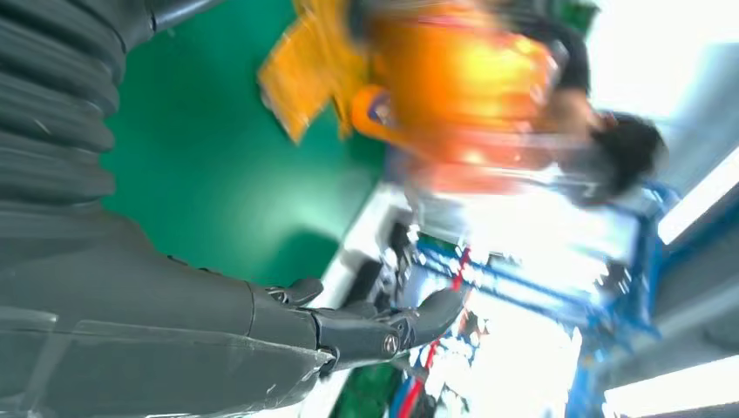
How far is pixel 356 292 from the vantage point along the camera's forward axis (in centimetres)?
73.2

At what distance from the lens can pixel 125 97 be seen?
317 mm

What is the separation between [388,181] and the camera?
3.078ft
